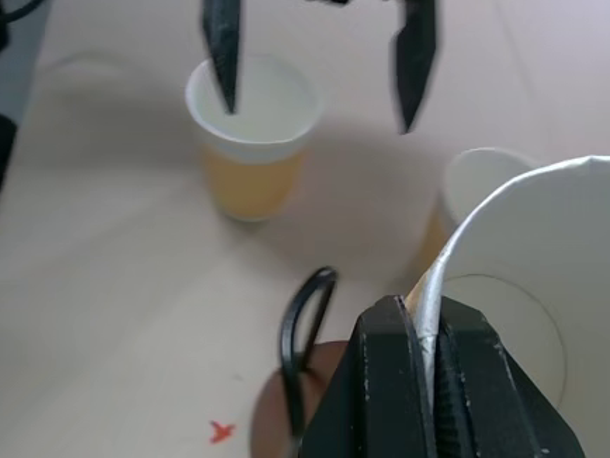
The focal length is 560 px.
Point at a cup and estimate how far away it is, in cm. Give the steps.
Position in the image: (252, 149)
Edge pixels: (201, 149), (318, 119)
Size in pixels = √((318 − 201)² + (149 − 119)²) = 121 px
Real size ≈ 6.5 cm
Distance from the camera = focal length × real size / size in pixels = 560 × 6.5 / 121 = 30.1 cm
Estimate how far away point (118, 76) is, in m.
0.392
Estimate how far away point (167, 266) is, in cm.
33.0
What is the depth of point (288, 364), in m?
0.195
